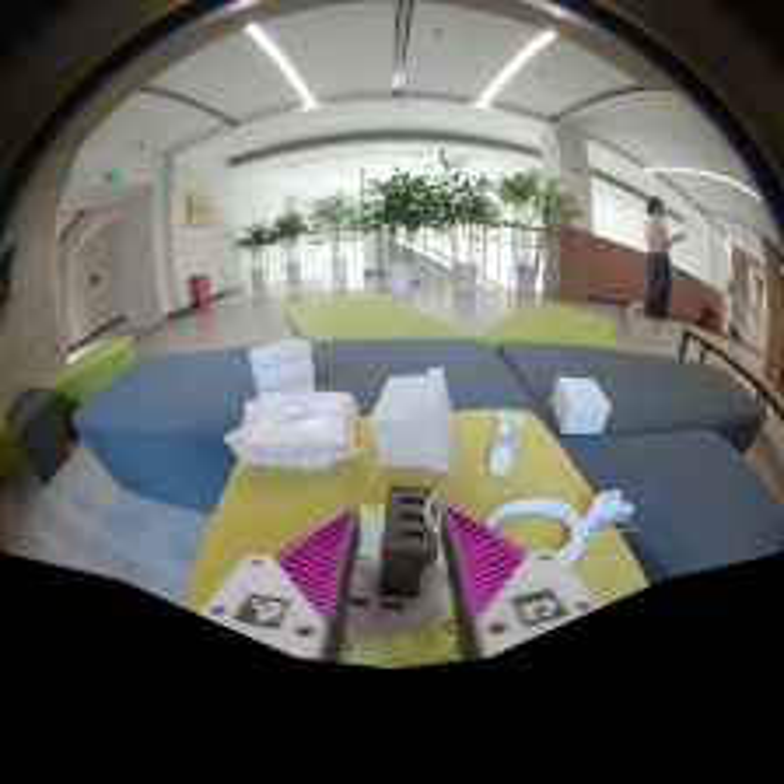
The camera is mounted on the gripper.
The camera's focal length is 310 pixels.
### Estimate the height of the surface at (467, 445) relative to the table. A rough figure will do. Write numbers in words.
Zero centimetres

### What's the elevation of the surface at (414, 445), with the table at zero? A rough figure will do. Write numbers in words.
Four centimetres

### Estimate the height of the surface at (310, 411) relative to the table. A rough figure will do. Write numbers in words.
Four centimetres

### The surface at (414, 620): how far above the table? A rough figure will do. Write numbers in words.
Five centimetres

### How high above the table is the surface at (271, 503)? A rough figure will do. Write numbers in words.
Zero centimetres

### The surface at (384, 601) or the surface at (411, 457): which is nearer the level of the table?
The surface at (411, 457)

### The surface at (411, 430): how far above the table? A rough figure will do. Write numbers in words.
Five centimetres

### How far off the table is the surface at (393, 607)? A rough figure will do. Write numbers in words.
Five centimetres

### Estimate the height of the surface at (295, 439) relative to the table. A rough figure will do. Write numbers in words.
Four centimetres

